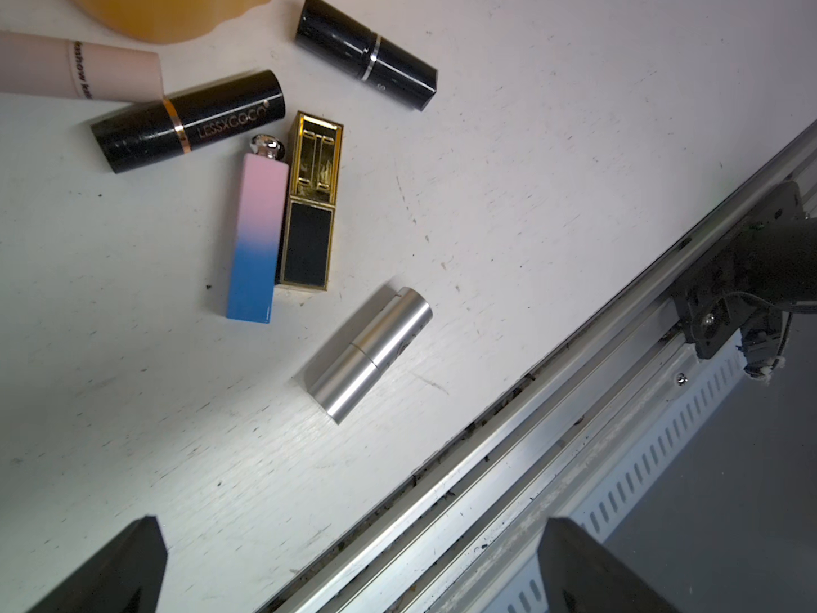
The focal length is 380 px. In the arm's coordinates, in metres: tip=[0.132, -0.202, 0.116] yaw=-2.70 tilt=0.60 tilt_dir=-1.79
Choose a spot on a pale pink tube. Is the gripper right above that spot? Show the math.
Pale pink tube: at (108, 67)
Going straight down, the gripper lands at: (282, 428)
Gap right in the image ≈ -0.070 m
Gap up in the image ≈ 0.145 m
Image right, in the arm's axes = (cos(yaw), sin(yaw)) = (cos(-2.70), sin(-2.70)) = (-0.904, -0.427)
Image up, in the arm's axes = (-sin(yaw), cos(yaw)) = (0.427, -0.904)
Move = gap right × image right + gap up × image up = -0.070 × (-0.904, -0.427) + 0.145 × (0.427, -0.904) = (0.125, -0.101) m
New position = tip + move = (0.132, -0.202) + (0.125, -0.101) = (0.257, -0.303) m
Distance to move = √(0.125² + (-0.101)²) = 0.161 m
Lined up (within 0.02 m)? 0.161 ≥ 0.02, so no
